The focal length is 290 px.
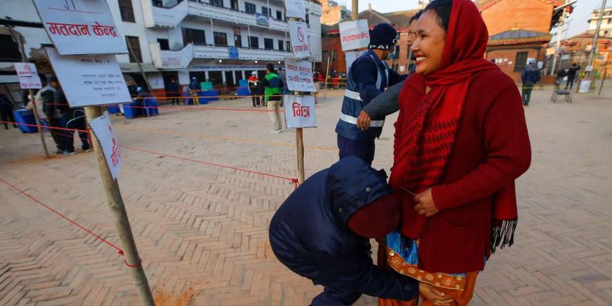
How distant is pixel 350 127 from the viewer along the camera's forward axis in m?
2.77

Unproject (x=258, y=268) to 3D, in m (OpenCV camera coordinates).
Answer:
(-0.47, 1.13, 2.83)

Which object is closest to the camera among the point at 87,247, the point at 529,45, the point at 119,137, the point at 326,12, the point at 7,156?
the point at 87,247

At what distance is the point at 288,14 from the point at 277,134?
20.3 feet

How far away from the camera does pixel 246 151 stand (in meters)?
7.04

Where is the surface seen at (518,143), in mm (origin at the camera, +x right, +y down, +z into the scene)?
(823, -35, 1099)

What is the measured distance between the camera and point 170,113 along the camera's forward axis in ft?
47.6

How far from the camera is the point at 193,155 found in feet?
22.4

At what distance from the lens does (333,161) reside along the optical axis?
19.4 feet

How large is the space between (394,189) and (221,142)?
7145 mm

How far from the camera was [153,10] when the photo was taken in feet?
67.1

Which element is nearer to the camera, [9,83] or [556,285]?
[556,285]

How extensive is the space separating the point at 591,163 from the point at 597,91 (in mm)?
17550

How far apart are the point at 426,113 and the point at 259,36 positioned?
3245 centimetres

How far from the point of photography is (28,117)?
1083 cm

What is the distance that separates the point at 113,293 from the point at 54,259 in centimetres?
107

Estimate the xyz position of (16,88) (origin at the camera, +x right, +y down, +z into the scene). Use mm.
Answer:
(-13776, -3080, 14280)

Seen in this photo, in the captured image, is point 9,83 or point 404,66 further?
point 404,66

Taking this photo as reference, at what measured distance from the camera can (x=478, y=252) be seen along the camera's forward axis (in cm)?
132

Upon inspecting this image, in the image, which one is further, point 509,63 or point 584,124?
point 509,63

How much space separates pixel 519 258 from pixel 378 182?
252 centimetres

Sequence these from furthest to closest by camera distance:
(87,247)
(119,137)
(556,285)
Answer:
(119,137), (87,247), (556,285)

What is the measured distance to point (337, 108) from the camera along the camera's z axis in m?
14.2
